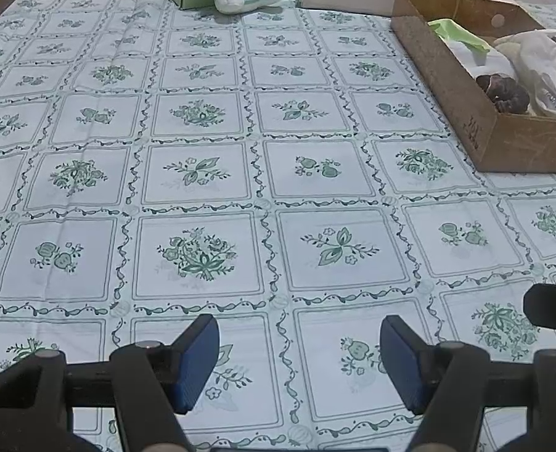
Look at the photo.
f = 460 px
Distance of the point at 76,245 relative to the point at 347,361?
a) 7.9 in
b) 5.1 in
a
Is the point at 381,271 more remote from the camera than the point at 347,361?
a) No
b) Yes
b
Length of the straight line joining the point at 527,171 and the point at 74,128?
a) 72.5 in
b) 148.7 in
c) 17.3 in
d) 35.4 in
c
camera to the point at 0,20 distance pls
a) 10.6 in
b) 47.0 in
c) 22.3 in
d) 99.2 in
c
